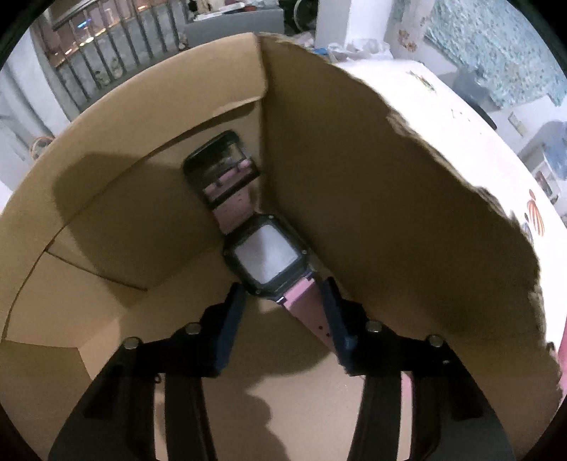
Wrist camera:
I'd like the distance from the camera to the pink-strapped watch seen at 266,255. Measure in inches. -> The depth is 5.8 in.
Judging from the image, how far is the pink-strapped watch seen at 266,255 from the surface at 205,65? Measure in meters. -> I'd say 0.121 m.
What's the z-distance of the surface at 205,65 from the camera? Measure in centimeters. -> Looks like 7.7 cm.
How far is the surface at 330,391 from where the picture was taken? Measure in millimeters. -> Estimated at 119 mm.
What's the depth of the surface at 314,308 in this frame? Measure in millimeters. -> Around 140 mm.
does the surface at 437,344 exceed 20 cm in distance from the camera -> no
